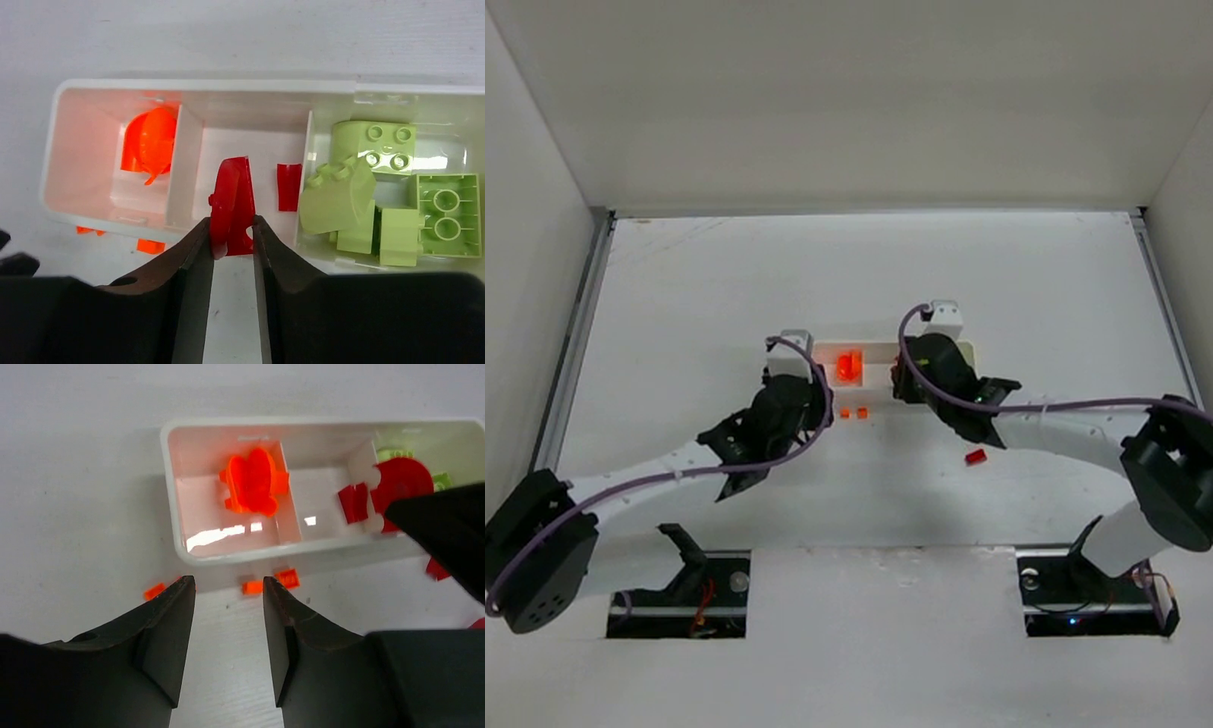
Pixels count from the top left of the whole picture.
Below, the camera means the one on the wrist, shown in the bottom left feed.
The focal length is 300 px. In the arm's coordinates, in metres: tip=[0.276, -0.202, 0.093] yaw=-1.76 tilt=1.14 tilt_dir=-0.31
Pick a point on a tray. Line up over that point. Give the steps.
Tray: pixel (170, 499)
Spot straight below the gripper: (210, 597)
Error right in the picture ≈ -0.032 m
Error up in the picture ≈ 0.052 m
Picture right, in the arm's axes = (cos(yaw), sin(yaw)) = (cos(-1.76), sin(-1.76)) = (-0.188, -0.982)
Picture up, in the arm's axes = (-sin(yaw), cos(yaw)) = (0.982, -0.188)
Move = error right × picture right + error up × picture up = -0.032 × (-0.188, -0.982) + 0.052 × (0.982, -0.188) = (0.057, 0.022) m
Target = tip + move = (0.276, -0.202) + (0.057, 0.022) = (0.333, -0.180) m
Length of the move = √(0.057² + 0.022²) = 0.061 m
Lined up before the move (within 0.02 m)? 0.061 ≥ 0.02, so no
